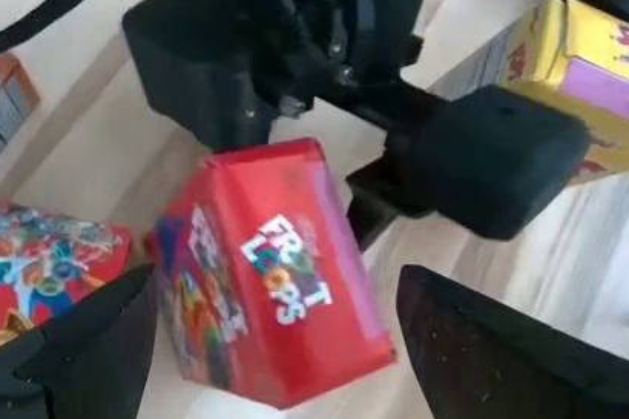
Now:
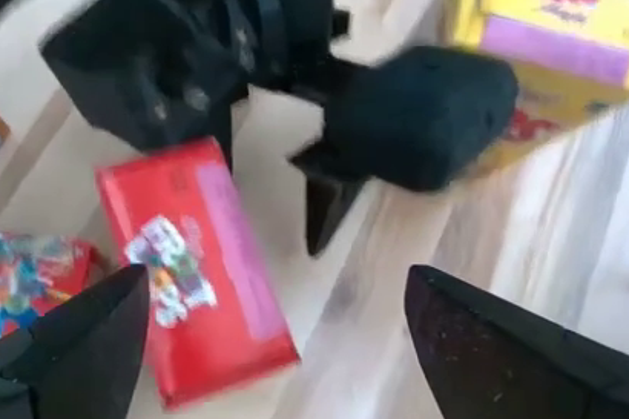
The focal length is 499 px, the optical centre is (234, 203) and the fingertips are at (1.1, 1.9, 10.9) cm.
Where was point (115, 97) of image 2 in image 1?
[203, 88]
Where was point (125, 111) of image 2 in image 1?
[208, 103]
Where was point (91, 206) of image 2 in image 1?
[120, 191]
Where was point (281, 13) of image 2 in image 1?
[373, 30]
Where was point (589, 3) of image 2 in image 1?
out of view
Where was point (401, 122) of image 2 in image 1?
[483, 165]
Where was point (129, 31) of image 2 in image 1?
[226, 23]
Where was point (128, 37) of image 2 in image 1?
[224, 30]
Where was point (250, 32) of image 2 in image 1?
[344, 46]
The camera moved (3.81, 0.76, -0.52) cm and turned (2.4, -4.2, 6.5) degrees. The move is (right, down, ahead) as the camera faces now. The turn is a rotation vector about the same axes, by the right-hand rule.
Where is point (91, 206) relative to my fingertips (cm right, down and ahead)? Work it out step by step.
In image 1: (120, 191)
Lens distortion: small
Without the rotation = (120, 191) rotated by (-2.4, 4.2, -6.5) degrees = (158, 223)
Parallax in x = 158 - 91 = 67 px
Pixels from centre = 158 - 234 = -76 px
Depth = (focal length · move right - pixels from centre · move ahead) / parallax = (499 · 3.81 - (-76) · (-0.52)) / 67 = (1901.19 - 39.52) / 67 = 1861.67 / 67 = 27.8 cm
Right of the camera = (x - centre x) · depth / focal length = (91 - 234) · 27.8 / 499 = -8.0 cm
Down from the camera = (y - centre y) · depth / focal length = (206 - 203) · 27.8 / 499 = 0.2 cm
Offset = (right, down, depth) - fingertips = (-8.0, 0.2, 27.8) - (1.1, 1.9, 10.9) = (-9.1, -1.7, 16.9) cm
Between the fingers? no
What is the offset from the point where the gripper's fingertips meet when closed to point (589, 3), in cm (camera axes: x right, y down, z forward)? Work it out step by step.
In image 1: out of view, so can't triangulate
Depth by eye ≈ 18.1 cm
Right of the camera ≈ 13.1 cm
Down from the camera ≈ -7.3 cm
Offset = (right, down, depth) - fingertips = (13.1, -7.3, 18.1) - (1.1, 1.9, 10.9) = (12.0, -9.2, 7.2) cm
Between the fingers? no
